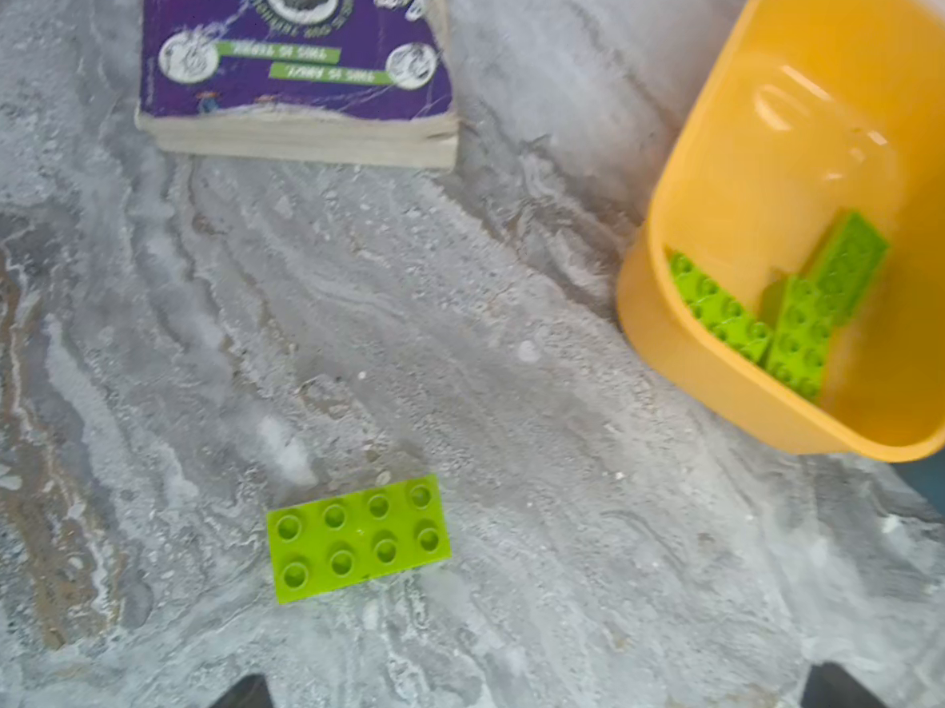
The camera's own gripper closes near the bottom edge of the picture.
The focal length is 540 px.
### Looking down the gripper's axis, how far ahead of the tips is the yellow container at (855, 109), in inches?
12.4 inches

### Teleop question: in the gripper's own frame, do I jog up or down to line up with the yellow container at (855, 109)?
up

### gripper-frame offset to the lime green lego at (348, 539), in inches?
left: 2.7 inches / down: 2.0 inches / forward: 3.9 inches

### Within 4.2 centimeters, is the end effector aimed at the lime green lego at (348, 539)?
no

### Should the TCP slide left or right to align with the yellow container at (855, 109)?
right

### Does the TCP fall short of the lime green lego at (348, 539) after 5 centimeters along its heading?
yes

